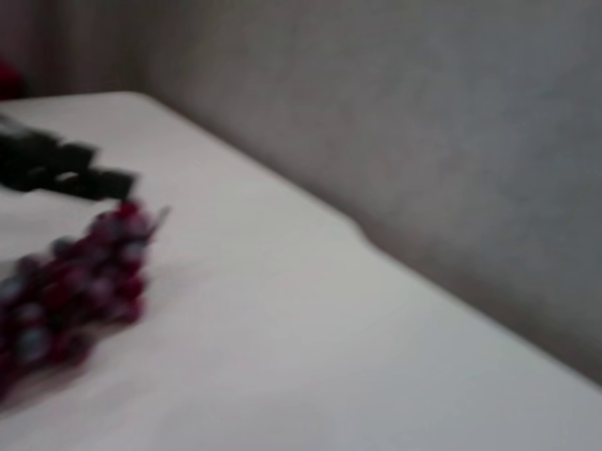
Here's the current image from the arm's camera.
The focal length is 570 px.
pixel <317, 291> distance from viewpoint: 48.5 cm
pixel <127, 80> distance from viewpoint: 88.7 cm
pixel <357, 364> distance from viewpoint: 41.7 cm
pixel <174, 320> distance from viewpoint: 41.5 cm
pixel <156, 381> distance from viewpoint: 36.3 cm
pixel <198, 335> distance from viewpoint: 40.6 cm
